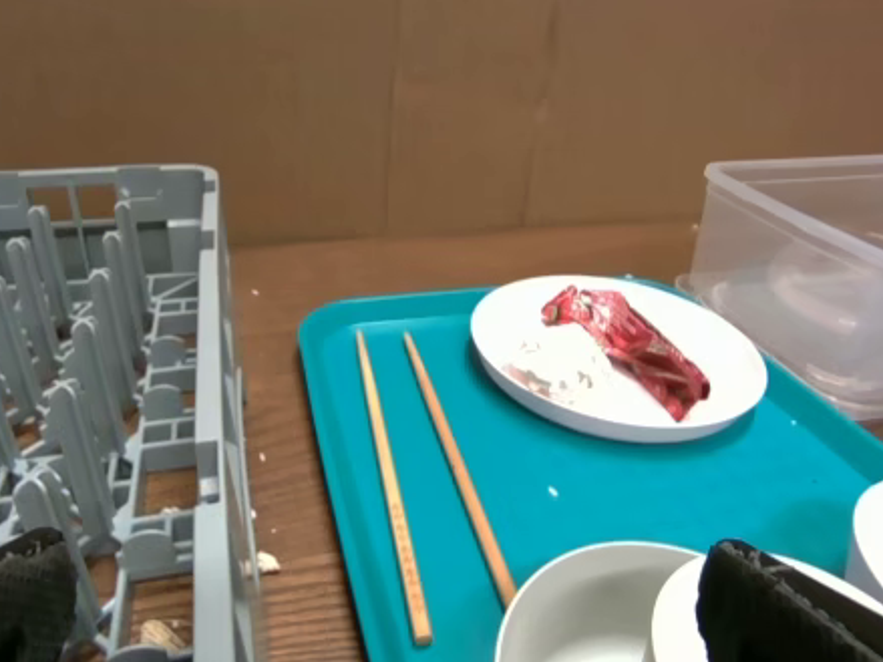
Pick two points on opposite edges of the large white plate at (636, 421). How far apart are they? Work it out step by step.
True span ≈ 18.3 cm
Edges: (471, 330), (765, 389)
Span in pixels = √((765 − 471)² + (389 − 330)²) = 300 px
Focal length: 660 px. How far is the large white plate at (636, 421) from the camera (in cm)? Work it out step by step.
Distance = focal length × true span / span in pixels = 660 × 18.3 / 300 = 40.3 cm
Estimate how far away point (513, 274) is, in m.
0.572
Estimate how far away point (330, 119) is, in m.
0.566
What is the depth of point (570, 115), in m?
0.616
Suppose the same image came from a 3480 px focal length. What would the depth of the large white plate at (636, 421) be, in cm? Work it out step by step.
Distance = focal length × true span / span in pixels = 3480 × 18.3 / 300 = 212.3 cm
